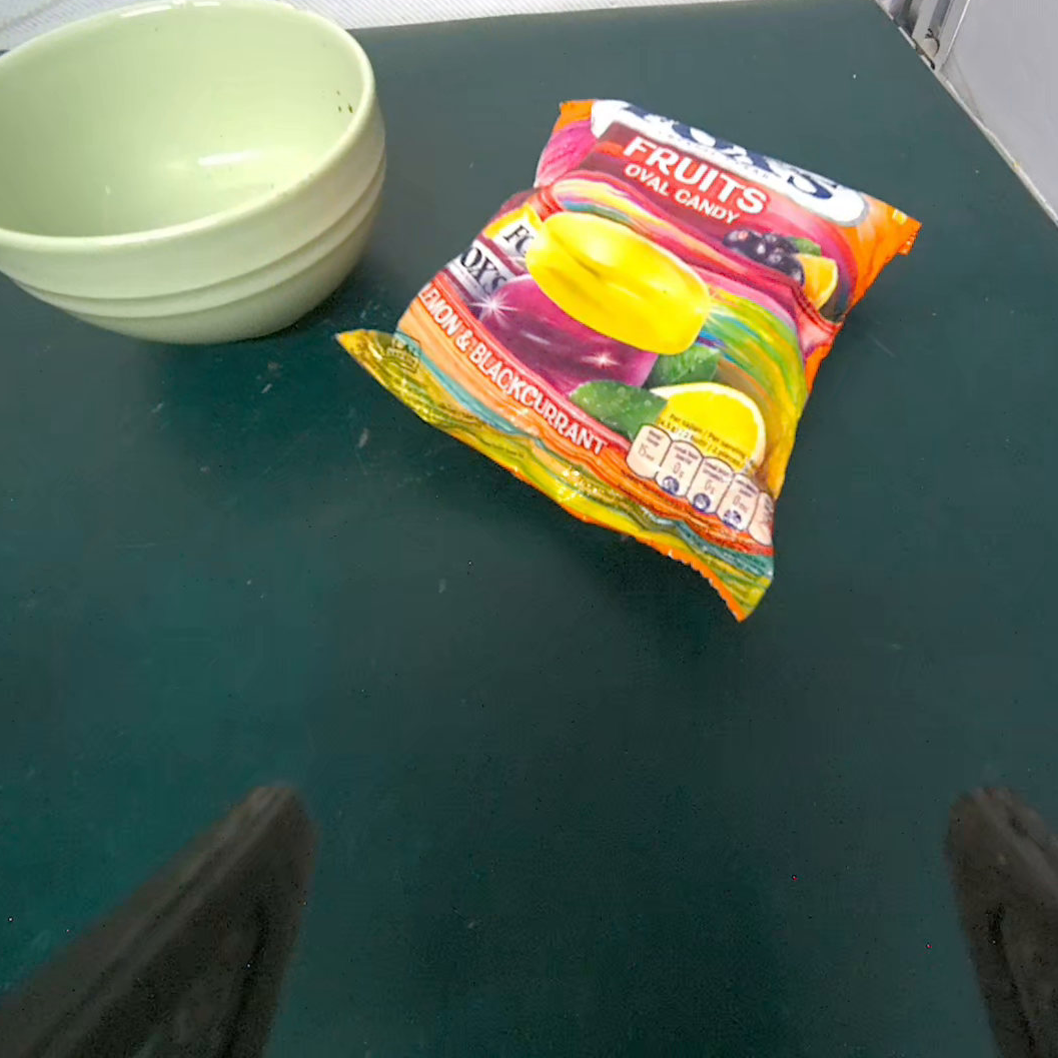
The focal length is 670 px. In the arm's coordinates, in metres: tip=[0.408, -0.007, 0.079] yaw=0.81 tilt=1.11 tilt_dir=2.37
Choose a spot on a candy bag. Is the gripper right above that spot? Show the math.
Candy bag: pixel (612, 346)
Where the gripper would land: (609, 888)
Offset right in the image ~ -0.002 m
Offset up in the image ~ 0.113 m
Image right, in the arm's axes = (cos(yaw), sin(yaw)) = (cos(0.81), sin(0.81)) = (0.689, 0.724)
Image up, in the arm's axes = (-sin(yaw), cos(yaw)) = (-0.724, 0.689)
Move = offset right * image right + offset up * image up = -0.002 * (0.689, 0.724) + 0.113 * (-0.724, 0.689) = (-0.083, 0.076) m
Goal = tip + move = (0.408, -0.007) + (-0.083, 0.076) = (0.325, 0.069) m
Distance to move = sqrt((-0.083)**2 + 0.076**2) = 0.113 m
Lined up (within 0.02 m)? 0.113 >= 0.02, so no
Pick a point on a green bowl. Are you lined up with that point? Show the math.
Green bowl: pixel (151, 163)
Where the gripper would land: (609, 888)
Offset right in the image ~ -0.166 m
Offset up in the image ~ 0.197 m
Image right, in the arm's axes = (cos(yaw), sin(yaw)) = (cos(0.81), sin(0.81)) = (0.689, 0.724)
Image up, in the arm's axes = (-sin(yaw), cos(yaw)) = (-0.724, 0.689)
Move = offset right * image right + offset up * image up = -0.166 * (0.689, 0.724) + 0.197 * (-0.724, 0.689) = (-0.257, 0.016) m
Goal = tip + move = (0.408, -0.007) + (-0.257, 0.016) = (0.151, 0.009) m
Distance to move = sqrt((-0.257)**2 + 0.016**2) = 0.257 m
Lined up (within 0.02 m)? 0.257 >= 0.02, so no
